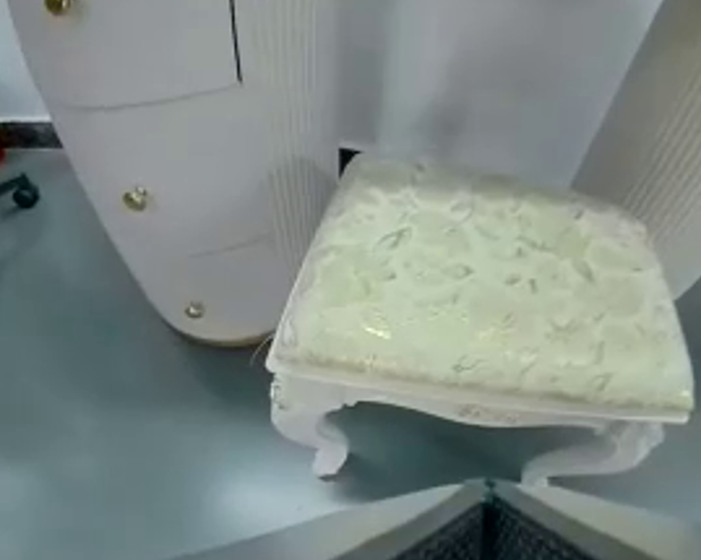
From where this photo was taken, how far away is the spot at pixel (527,345), in meters? Roughly is fine. -> 0.27m
Between the spot at pixel (415,220) and the spot at pixel (360,1), how far is it, in meters? Roughly is fine. -> 0.48m
Report the depth value at the spot at pixel (204,537). Use meters. Roughly is fine. -> 0.56m
How distant is the spot at pixel (527,345) from the spot at pixel (204,537), in meters? Roughly is fine. -> 0.58m
Along the camera's optical axis, how much farther is the spot at pixel (415,220) than the spot at pixel (454,519), in meters? Roughly is fine. -> 0.26m
Can you tell how far the spot at pixel (360,1) is from the camera, in meters? Roughly is fine. -> 0.59m
So how far away from us is the spot at pixel (397,1) in this picture, in meters? Roughly is fine. -> 0.58m
